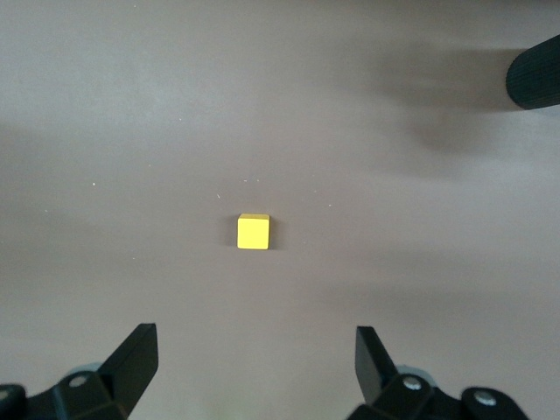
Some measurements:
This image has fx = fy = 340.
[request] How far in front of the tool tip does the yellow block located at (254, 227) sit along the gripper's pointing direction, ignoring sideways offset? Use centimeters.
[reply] Around 38.3 cm
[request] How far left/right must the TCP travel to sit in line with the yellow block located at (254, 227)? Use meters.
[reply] 0.031 m left
